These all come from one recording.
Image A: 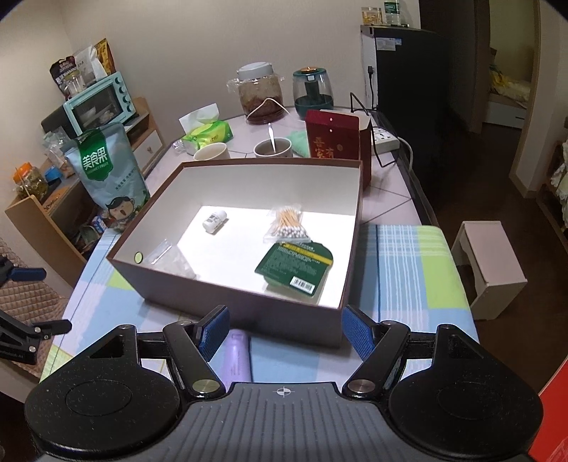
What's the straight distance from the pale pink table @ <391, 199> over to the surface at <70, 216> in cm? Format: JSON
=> {"value_cm": 135.5}
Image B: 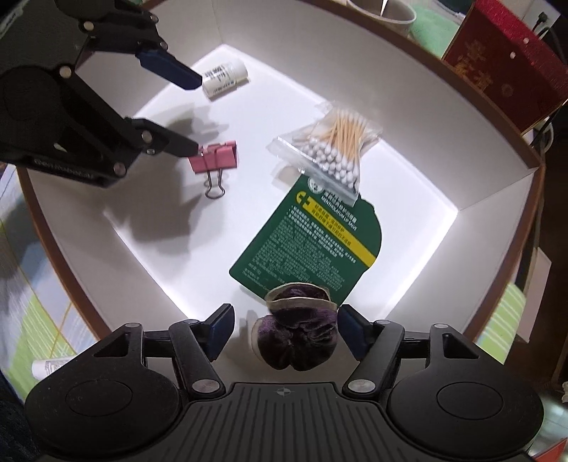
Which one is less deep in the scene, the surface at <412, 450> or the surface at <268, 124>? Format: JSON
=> {"value": "surface at <412, 450>"}
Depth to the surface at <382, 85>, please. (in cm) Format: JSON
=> {"value_cm": 17.5}
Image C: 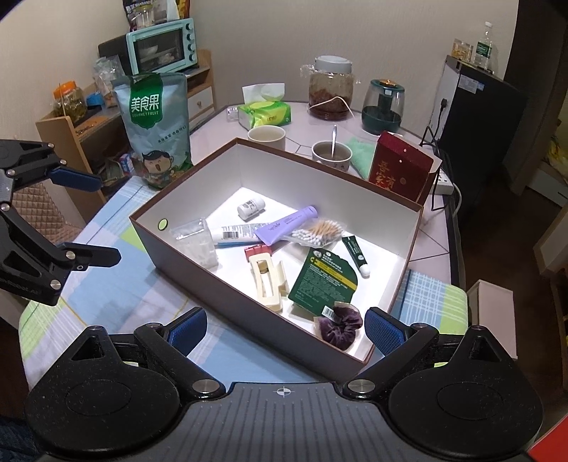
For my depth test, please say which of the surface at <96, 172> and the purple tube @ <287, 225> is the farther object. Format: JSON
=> {"value": "surface at <96, 172>"}
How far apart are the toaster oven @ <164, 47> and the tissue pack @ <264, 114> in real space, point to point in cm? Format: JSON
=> {"value_cm": 78.2}
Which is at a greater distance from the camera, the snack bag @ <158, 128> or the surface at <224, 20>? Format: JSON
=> {"value": "surface at <224, 20>"}
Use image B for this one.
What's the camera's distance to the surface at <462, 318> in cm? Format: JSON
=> {"value_cm": 11.0}
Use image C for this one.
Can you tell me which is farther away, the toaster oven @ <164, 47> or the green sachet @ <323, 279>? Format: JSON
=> {"value": "toaster oven"}
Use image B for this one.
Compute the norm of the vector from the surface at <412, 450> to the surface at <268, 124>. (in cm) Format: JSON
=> {"value_cm": 25.2}
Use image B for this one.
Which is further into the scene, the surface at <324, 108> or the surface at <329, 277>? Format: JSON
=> {"value": "surface at <324, 108>"}
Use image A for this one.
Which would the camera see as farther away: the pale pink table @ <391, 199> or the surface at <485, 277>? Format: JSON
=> {"value": "surface at <485, 277>"}
